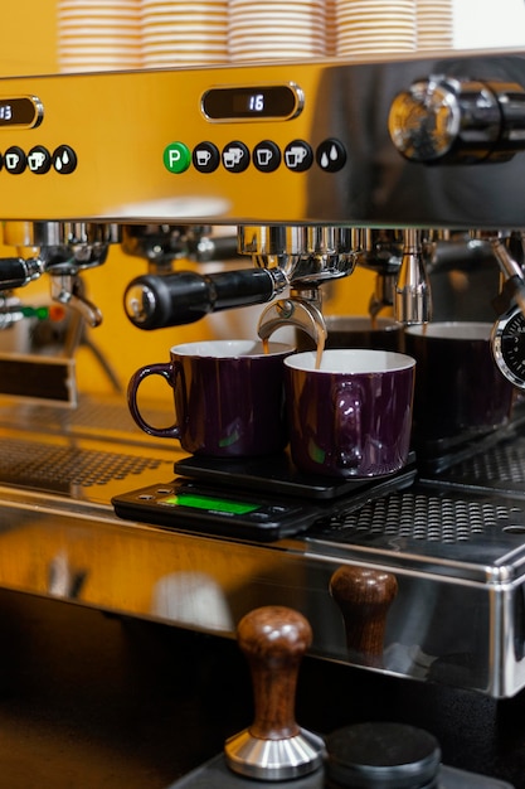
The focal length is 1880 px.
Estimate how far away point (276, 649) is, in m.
1.05
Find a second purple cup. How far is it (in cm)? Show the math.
Pixel: (222, 397)
Endpoints: (127, 391), (283, 401)
Span in pixels = √((283 − 127)² + (401 − 391)²) = 156 px
True span ≈ 10.5 cm
Depth = focal length × true span / span in pixels = 1880 × 10.5 / 156 = 126.5 cm
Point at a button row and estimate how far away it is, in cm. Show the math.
Pixel: (257, 156)
Endpoints: (164, 158), (345, 155)
Span in pixels = √((345 − 164)² + (158 − 155)²) = 181 px
True span ≈ 11.3 cm
Depth = focal length × true span / span in pixels = 1880 × 11.3 / 181 = 117.4 cm
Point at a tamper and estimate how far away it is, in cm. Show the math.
Pixel: (273, 698)
Endpoints: (273, 606), (275, 780)
Span in pixels = √((275 − 273)² + (780 − 606)²) = 174 px
True span ≈ 9.9 cm
Depth = focal length × true span / span in pixels = 1880 × 9.9 / 174 = 107.0 cm
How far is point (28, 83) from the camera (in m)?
1.28
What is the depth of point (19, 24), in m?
1.61
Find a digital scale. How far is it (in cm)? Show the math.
Pixel: (252, 498)
Endpoints: (113, 506), (411, 483)
Span in pixels = √((411 − 113)² + (506 − 483)²) = 299 px
True span ≈ 19.3 cm
Depth = focal length × true span / span in pixels = 1880 × 19.3 / 299 = 121.4 cm
